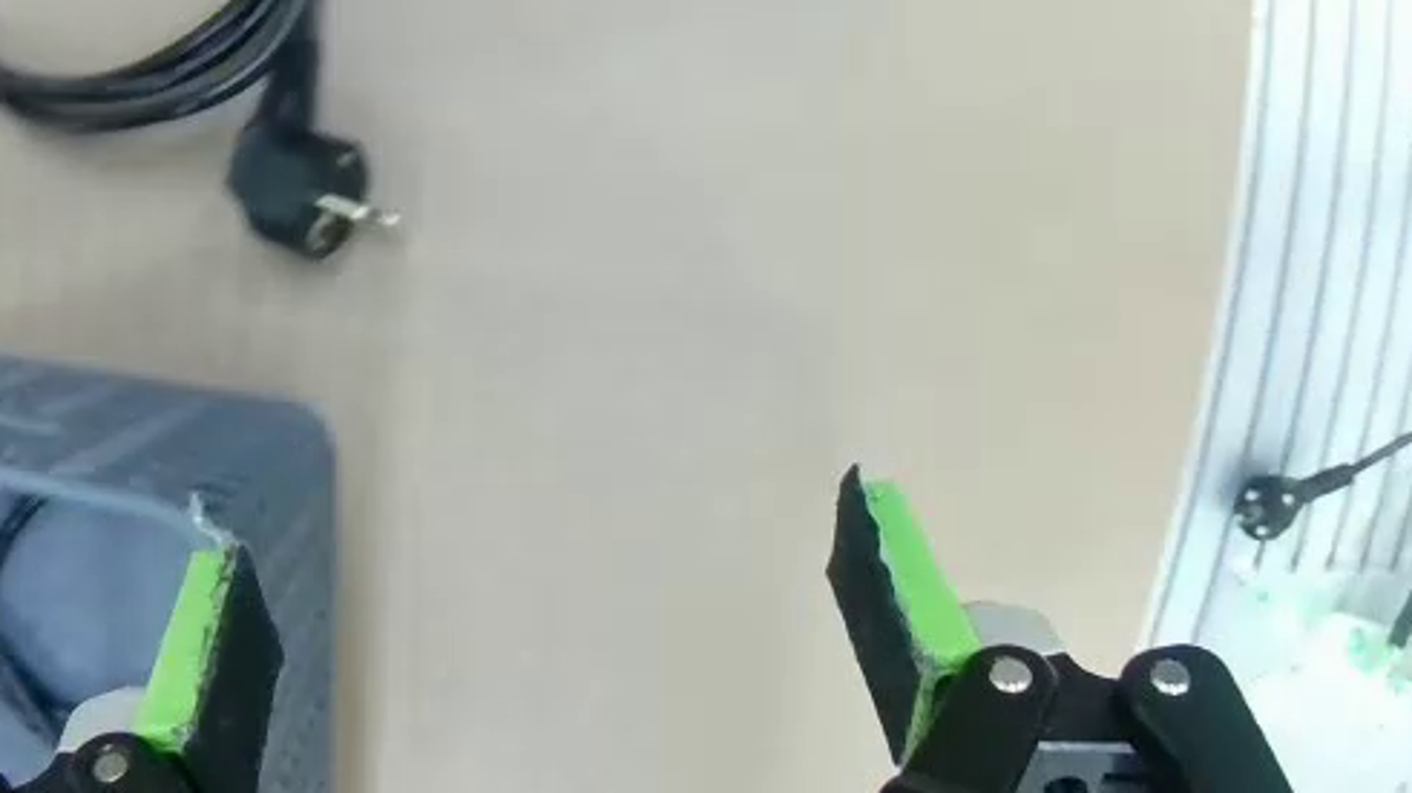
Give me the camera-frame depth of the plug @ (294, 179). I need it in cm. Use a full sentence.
Looking through the camera, the plug @ (294, 179) is about 29.9 cm away.
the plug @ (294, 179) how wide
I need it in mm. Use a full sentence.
For the plug @ (294, 179), the width is 39 mm.
